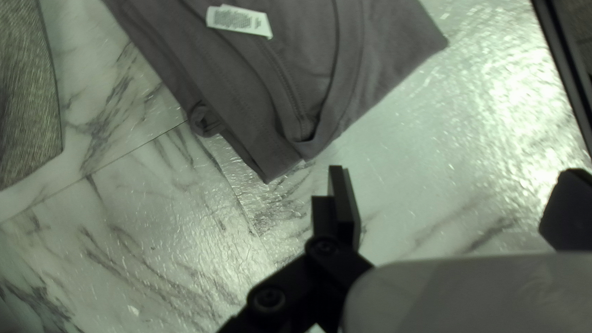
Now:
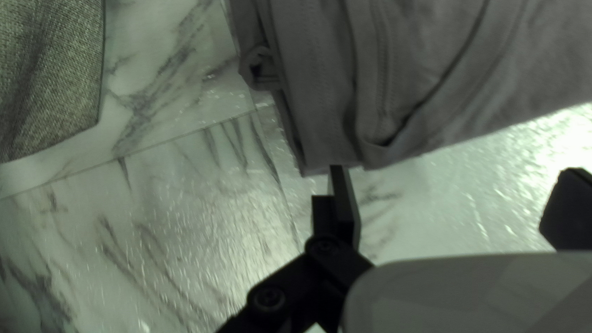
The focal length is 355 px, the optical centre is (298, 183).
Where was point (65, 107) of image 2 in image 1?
[33, 142]
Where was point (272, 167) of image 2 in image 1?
[213, 160]
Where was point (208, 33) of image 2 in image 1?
[141, 63]
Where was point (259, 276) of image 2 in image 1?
[221, 249]
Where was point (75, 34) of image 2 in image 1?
[31, 82]
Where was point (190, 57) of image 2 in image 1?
[130, 85]
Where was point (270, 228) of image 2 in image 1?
[221, 208]
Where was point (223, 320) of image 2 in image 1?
[198, 291]
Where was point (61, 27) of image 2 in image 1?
[20, 78]
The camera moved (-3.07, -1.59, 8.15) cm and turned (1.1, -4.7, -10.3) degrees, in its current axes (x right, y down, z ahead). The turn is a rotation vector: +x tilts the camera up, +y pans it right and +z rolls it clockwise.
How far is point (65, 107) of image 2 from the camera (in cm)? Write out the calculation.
Match in image 1: (33, 142)
Lens distortion: small
Corrected for the turn = (33, 142) rotated by (-1.1, 4.7, 10.3) degrees = (87, 109)
Parallax in x = 87 - 65 = 22 px
Pixels from centre = 87 - 298 = -211 px
Depth = (focal length * move right - pixels from centre * move ahead) / parallax = (355 * (-3.07) - (-211) * 8.15) / 22 = (-1089.85 - (-1719.65)) / 22 = 629.8 / 22 = 28.6 cm
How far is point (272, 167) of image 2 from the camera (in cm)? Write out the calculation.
Match in image 1: (213, 160)
Lens distortion: small
Corrected for the turn = (213, 160) rotated by (-1.1, 4.7, 10.3) degrees = (248, 155)
Parallax in x = 248 - 272 = -24 px
Pixels from centre = 248 - 298 = -50 px
Depth = (focal length * move right - pixels from centre * move ahead) / parallax = (355 * (-3.07) - (-50) * 8.15) / (-24) = (-1089.85 - (-407.5)) / (-24) = -682.35 / (-24) = 28.4 cm
